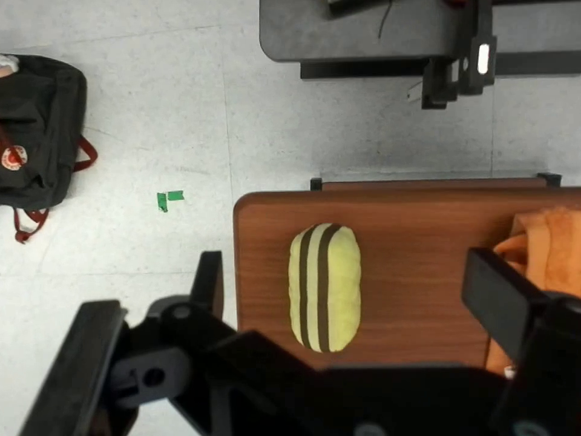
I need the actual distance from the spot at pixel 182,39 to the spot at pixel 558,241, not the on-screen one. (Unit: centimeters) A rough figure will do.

Around 102 cm

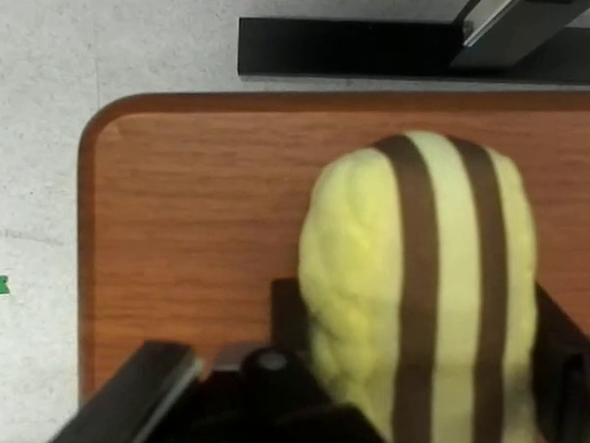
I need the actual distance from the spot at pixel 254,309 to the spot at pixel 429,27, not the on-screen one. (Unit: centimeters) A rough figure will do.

Around 84 cm

